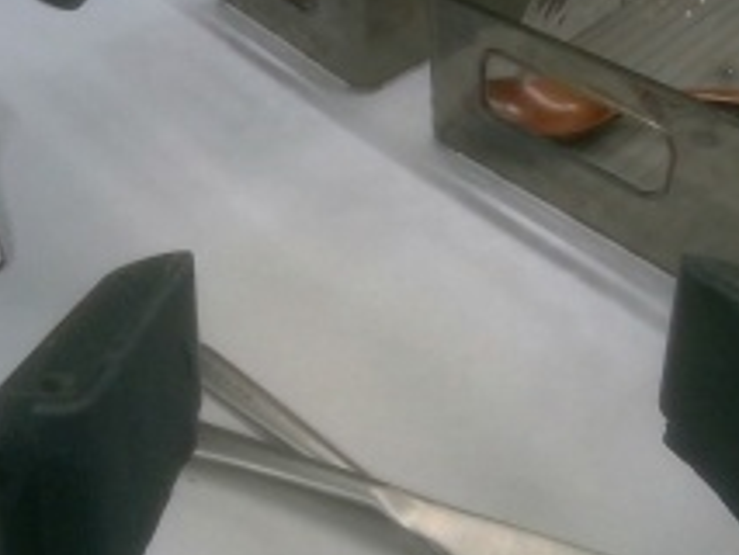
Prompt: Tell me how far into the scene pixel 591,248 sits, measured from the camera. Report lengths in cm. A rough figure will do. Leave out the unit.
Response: 29

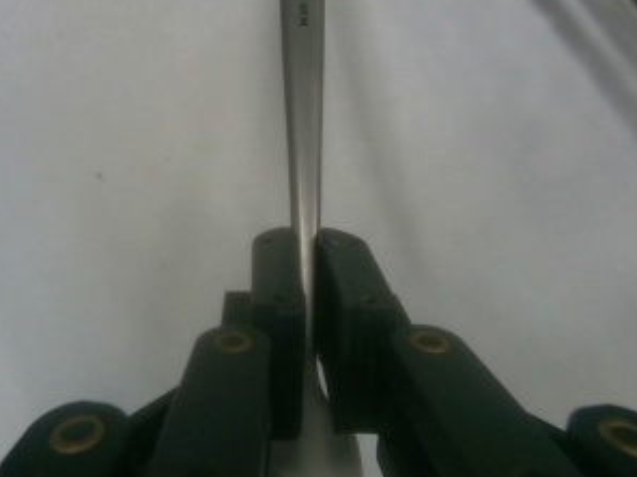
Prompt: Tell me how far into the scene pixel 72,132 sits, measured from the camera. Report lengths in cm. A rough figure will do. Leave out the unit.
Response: 15

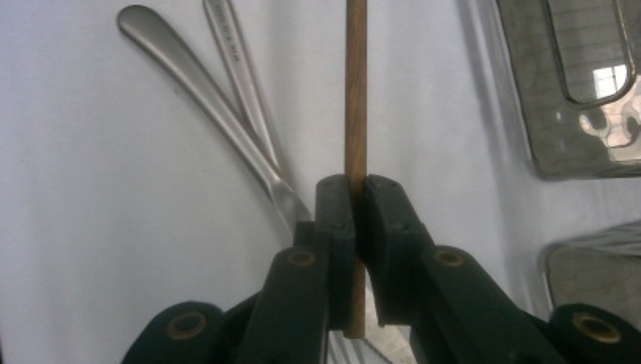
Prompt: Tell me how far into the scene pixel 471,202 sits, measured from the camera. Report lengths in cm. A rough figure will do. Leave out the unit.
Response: 18

